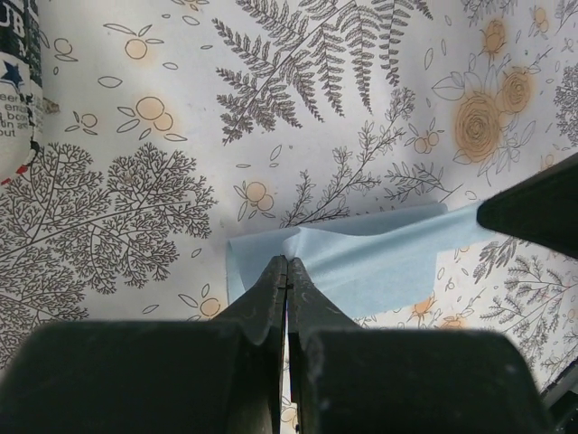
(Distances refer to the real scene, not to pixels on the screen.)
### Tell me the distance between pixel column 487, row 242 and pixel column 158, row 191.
21.6 cm

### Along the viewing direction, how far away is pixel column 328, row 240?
16.1 cm

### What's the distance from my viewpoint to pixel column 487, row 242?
24.4 cm

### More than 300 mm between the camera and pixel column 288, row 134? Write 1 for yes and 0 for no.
0

